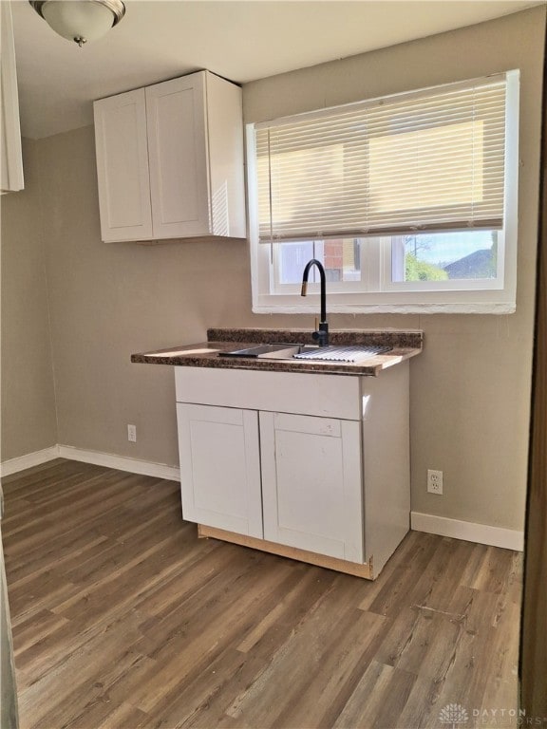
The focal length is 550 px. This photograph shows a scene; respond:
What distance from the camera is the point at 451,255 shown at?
2553 mm

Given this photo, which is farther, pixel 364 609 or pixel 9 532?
pixel 9 532

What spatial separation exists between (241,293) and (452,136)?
1.34m

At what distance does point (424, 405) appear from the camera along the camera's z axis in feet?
8.63

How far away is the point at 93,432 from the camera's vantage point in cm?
392

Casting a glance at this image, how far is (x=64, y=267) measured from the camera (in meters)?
3.88

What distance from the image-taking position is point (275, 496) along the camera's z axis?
2.39 metres

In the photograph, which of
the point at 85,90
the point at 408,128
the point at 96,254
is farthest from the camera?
the point at 96,254

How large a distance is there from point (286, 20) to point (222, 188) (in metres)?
0.85

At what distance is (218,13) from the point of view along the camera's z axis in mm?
2139

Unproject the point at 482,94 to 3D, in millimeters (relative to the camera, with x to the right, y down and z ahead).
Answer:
(884, -1141, 2324)

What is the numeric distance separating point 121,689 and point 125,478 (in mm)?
1957

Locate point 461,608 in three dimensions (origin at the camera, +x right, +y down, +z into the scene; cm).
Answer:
(71, 92, 207)

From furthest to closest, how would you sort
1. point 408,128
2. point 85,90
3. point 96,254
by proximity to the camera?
point 96,254 > point 85,90 > point 408,128

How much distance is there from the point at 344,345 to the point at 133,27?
166 cm

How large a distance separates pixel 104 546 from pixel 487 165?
2.47 metres

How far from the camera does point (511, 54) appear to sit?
226 centimetres

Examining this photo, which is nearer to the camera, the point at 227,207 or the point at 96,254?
the point at 227,207

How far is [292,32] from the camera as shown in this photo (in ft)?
7.65

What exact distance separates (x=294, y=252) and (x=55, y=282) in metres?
1.93

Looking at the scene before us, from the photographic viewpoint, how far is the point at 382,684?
1697 millimetres

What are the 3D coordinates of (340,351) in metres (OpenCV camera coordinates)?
(0.31, -0.06, 2.56)

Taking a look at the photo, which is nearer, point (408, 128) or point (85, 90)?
point (408, 128)
